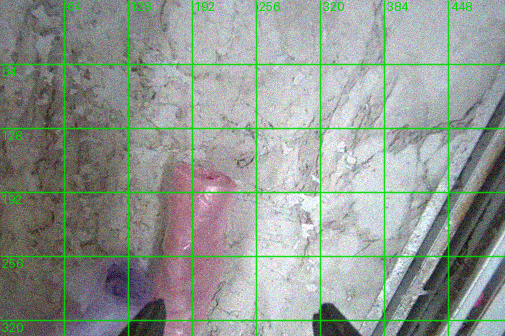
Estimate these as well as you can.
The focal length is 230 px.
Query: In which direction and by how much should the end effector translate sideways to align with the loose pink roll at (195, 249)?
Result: 22 millimetres to the left.
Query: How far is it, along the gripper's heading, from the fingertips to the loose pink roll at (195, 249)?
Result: 35 millimetres.
